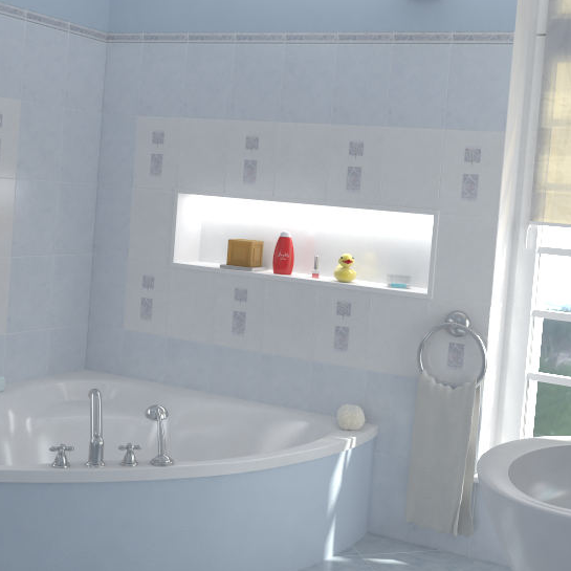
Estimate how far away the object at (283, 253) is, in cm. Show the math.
Edges: (284, 231), (282, 274)
Physical span ≈ 19.0 cm
Apparent span = √((284 − 282)² + (274 − 231)²) = 43 px
Focal length ≈ 930 px
Distance from the camera = focal length × physical span / apparent span = 930 × 19.0 / 43 = 410.9 cm
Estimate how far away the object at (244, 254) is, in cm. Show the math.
Edges: (220, 266), (262, 266)
Physical span ≈ 19.1 cm
Apparent span = 262 − 220 = 42 px
Distance from the camera = focal length × physical span / apparent span = 930 × 19.1 / 42 = 422.9 cm
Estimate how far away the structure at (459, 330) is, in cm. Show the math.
Edges: (417, 352), (486, 352)
Physical span ≈ 27.1 cm
Apparent span = 486 − 417 = 69 px
Distance from the camera = focal length × physical span / apparent span = 930 × 27.1 / 69 = 365.3 cm
